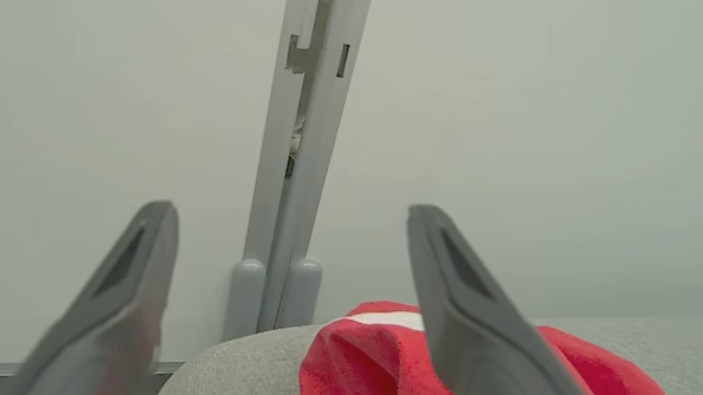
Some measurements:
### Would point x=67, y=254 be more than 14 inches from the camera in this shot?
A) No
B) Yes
B)

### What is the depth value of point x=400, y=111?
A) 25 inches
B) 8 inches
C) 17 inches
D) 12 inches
A)

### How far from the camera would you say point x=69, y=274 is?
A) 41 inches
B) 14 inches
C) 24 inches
C)

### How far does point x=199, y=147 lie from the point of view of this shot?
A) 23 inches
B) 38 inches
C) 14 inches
A)

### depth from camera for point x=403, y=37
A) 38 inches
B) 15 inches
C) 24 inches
C)

